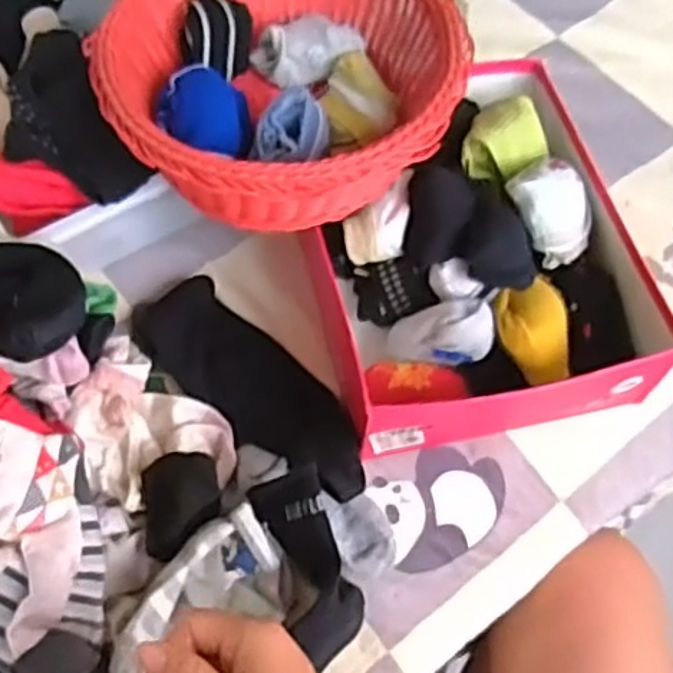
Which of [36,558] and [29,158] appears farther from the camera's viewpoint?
[29,158]

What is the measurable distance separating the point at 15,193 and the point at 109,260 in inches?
4.17

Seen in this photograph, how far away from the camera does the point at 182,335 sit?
697mm

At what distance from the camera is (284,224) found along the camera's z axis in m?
0.64

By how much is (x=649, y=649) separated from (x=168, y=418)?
395 mm

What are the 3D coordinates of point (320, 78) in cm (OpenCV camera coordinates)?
(-1.4, -22.1, 69.3)

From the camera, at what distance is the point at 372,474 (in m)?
0.66

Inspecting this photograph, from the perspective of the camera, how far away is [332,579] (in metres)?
0.57

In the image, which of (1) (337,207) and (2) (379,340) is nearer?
(1) (337,207)

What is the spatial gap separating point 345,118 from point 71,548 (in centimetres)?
38.9

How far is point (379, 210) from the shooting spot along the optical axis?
0.67 metres

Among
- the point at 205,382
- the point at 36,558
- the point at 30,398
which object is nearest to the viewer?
the point at 36,558

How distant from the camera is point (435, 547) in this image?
642 millimetres

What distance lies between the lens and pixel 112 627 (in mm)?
576

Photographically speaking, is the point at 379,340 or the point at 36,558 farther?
the point at 379,340

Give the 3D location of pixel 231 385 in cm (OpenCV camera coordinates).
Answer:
(-8.8, 4.0, 67.4)

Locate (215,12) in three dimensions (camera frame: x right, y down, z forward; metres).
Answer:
(-0.100, -0.269, 0.663)

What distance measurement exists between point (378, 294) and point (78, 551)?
324mm

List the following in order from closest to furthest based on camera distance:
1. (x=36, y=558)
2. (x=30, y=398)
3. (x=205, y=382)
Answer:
(x=36, y=558) → (x=30, y=398) → (x=205, y=382)

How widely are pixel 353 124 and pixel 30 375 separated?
32.2 centimetres

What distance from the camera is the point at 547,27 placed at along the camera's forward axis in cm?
90.6

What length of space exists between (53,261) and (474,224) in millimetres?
329

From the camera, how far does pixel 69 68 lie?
62.1cm
